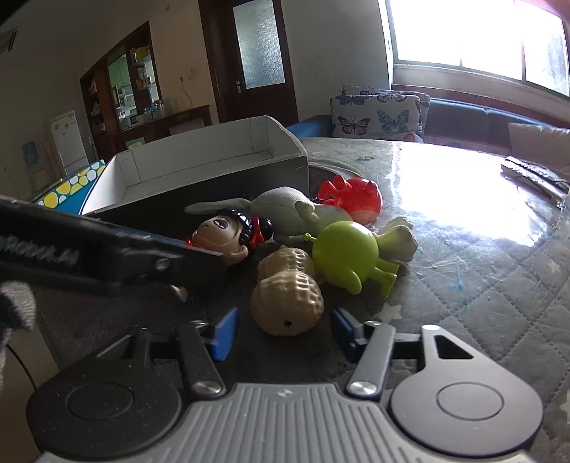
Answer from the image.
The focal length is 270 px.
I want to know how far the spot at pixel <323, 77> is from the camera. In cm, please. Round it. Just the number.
177
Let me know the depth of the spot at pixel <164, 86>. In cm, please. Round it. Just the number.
238
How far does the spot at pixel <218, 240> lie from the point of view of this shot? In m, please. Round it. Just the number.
0.20
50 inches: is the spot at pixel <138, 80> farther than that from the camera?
Yes.
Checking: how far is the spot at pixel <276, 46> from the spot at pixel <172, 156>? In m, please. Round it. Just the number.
2.40
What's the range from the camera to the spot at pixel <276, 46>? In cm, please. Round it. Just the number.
200
